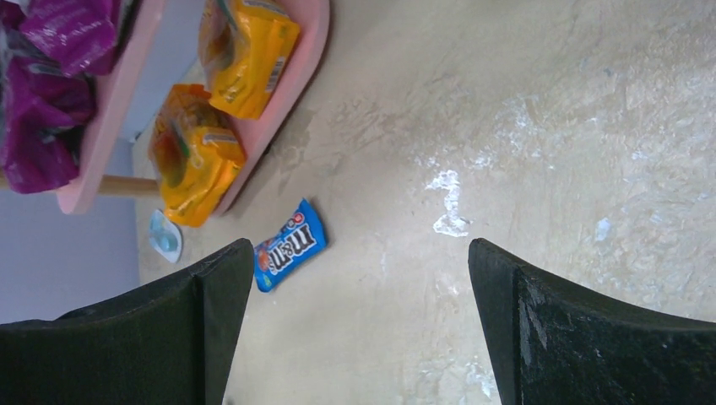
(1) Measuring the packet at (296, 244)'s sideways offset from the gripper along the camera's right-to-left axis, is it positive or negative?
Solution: Positive
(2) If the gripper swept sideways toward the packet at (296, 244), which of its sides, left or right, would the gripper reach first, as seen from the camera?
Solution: Right
